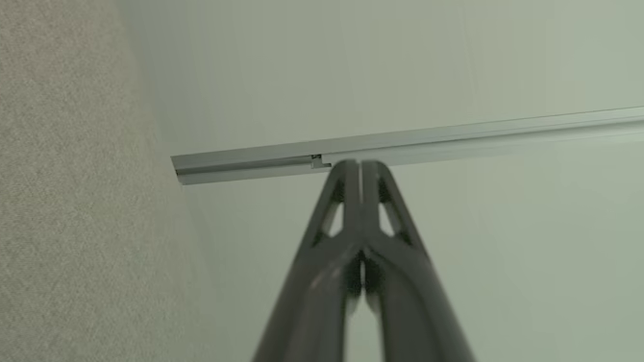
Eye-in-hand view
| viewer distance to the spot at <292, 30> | 28 inches. |
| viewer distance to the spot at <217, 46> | 29 inches. |
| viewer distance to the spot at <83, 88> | 13 inches. |
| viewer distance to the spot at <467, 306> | 42 inches. |
